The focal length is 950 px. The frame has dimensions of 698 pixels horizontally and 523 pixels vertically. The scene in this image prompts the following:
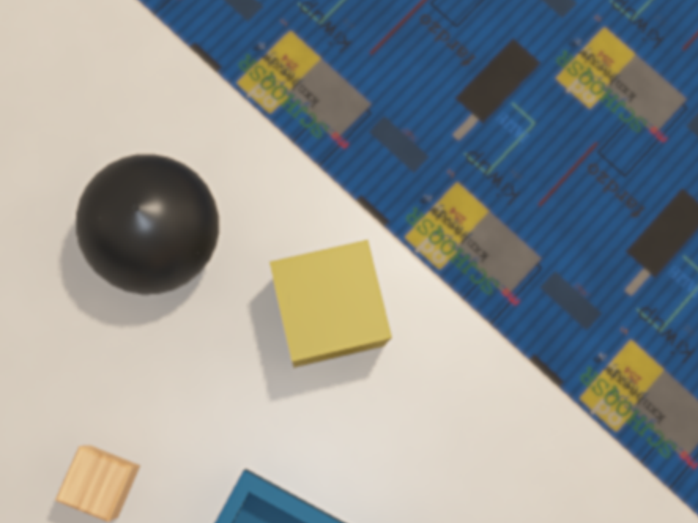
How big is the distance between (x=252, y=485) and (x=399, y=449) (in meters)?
0.08

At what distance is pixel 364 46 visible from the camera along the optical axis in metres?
1.45

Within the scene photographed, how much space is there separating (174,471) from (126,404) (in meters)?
0.04

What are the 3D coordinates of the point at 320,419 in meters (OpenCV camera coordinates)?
(-0.014, 0.078, 0.468)

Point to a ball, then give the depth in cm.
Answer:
(147,224), 41.5 cm

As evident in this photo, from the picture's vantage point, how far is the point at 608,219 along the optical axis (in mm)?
1417

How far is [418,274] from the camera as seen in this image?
1.585ft

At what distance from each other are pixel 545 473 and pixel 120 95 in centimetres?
29.0

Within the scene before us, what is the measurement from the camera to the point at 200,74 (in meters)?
0.50

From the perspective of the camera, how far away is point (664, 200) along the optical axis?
1426 mm

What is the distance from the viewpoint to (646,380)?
4.516ft

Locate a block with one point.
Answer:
(331,303)

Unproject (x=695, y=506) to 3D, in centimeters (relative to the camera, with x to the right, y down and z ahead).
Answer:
(49.5, 35.0, 134.7)

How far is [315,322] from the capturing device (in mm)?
429

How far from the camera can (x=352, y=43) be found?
145.0 centimetres
